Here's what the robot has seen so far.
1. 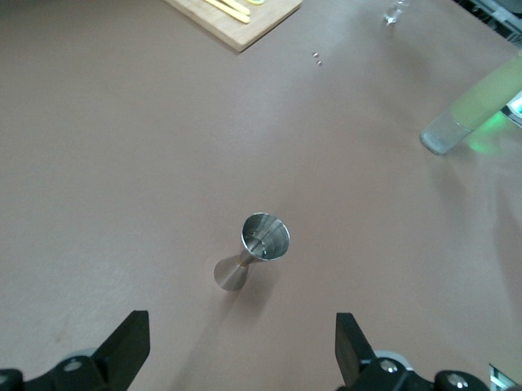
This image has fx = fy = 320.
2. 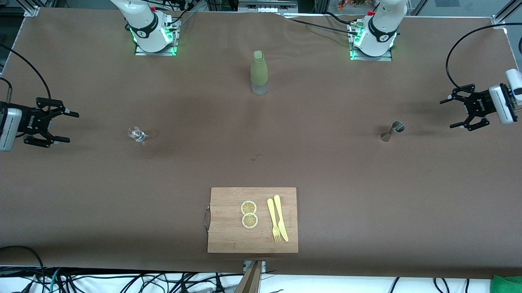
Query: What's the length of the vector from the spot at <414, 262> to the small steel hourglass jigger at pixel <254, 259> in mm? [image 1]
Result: 337 mm
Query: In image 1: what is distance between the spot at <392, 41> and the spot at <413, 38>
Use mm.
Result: 129 mm
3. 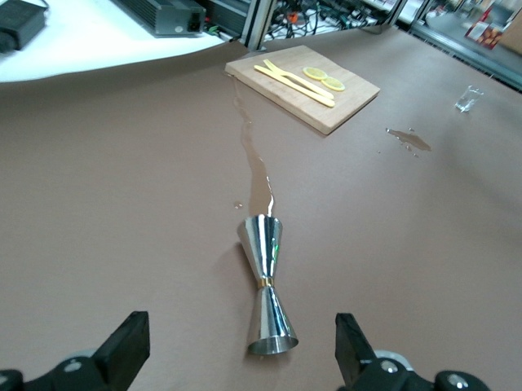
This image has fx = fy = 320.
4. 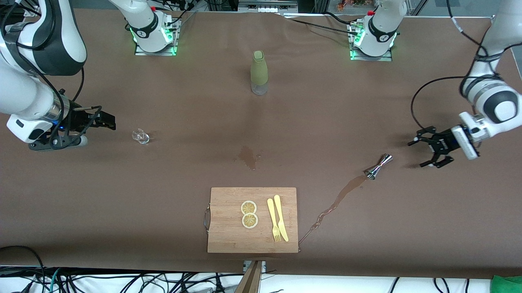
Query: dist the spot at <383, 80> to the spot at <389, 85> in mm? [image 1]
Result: 19 mm
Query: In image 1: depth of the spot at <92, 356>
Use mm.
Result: 113 mm
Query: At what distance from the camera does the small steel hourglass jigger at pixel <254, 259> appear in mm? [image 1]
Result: 287 mm
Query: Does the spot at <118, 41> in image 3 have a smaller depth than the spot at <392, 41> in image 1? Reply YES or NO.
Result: YES
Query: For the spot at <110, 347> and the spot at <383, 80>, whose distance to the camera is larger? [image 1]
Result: the spot at <383, 80>
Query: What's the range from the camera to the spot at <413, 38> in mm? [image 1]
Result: 1011 mm
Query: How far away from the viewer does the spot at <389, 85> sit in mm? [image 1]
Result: 786 mm
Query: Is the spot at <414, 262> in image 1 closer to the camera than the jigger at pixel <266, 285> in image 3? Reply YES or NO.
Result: NO
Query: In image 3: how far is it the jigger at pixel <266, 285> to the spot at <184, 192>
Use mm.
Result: 144 mm
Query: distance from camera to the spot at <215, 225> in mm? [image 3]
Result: 343 mm
